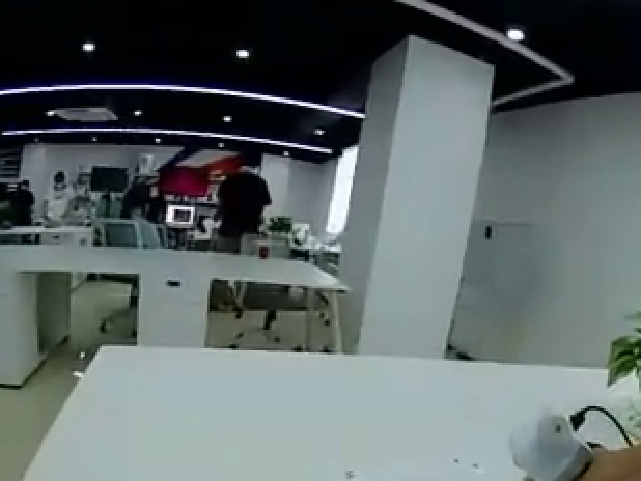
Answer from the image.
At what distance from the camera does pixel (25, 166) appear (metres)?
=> 5.63 meters.
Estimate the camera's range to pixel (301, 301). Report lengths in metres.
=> 3.57 meters.
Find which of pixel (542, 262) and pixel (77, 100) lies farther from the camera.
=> Pixel (77, 100).
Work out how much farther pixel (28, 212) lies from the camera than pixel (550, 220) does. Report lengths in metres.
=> 2.11 meters.
